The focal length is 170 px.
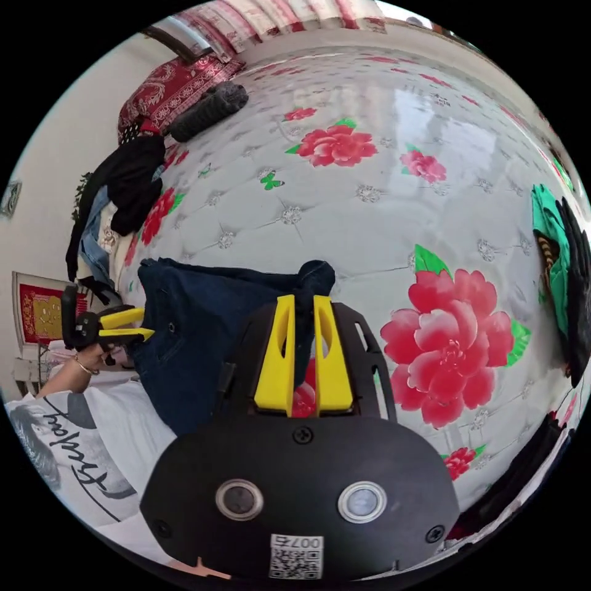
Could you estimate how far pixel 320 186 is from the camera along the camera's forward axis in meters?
0.251

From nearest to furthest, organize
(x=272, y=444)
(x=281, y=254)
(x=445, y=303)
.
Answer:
(x=272, y=444), (x=445, y=303), (x=281, y=254)

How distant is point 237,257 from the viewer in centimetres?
28.0

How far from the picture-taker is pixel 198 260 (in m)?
0.313

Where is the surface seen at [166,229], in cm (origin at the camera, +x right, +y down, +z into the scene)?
(-37.1, -21.0, 38.5)

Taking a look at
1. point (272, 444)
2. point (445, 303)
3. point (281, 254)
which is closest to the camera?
point (272, 444)

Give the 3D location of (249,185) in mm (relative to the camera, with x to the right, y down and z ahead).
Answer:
(-97, -239, 298)

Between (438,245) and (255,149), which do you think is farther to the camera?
(255,149)

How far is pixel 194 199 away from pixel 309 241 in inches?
13.90

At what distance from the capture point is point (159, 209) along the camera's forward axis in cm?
43.3

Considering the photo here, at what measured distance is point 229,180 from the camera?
1.055ft

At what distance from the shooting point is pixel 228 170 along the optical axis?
0.333m

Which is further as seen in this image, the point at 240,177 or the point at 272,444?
the point at 240,177

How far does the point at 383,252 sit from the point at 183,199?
1.709 ft

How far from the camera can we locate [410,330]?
0.624 feet

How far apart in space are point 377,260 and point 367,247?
22 millimetres

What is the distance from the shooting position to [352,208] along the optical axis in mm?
231

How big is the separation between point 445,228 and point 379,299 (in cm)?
15.3

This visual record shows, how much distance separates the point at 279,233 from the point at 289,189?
90 millimetres

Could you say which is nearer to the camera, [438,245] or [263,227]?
[438,245]

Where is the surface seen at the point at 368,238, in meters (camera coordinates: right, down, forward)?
(0.098, -0.090, 0.219)

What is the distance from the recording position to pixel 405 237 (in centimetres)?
20.3

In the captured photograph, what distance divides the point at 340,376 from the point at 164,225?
58.8 centimetres
